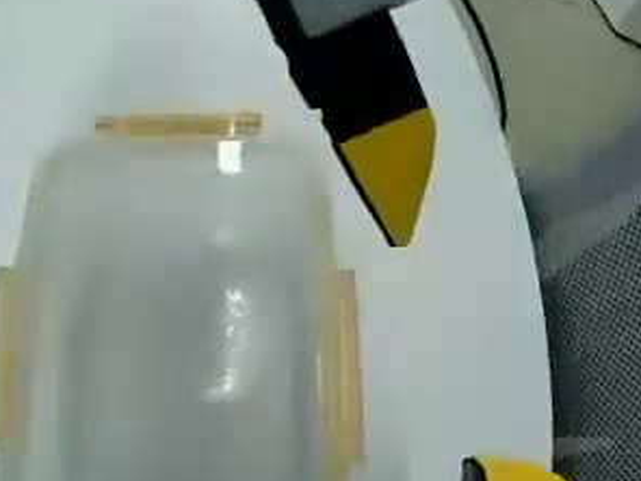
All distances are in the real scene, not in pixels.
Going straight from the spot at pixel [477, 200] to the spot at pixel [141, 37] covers 0.239 m.
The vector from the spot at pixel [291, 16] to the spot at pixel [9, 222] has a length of 0.210 m.
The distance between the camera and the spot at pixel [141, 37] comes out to 0.273 m.
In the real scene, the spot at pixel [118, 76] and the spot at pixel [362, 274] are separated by 0.191 m, point to point.
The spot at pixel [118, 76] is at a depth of 0.256 m.
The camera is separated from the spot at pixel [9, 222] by 0.207 m.
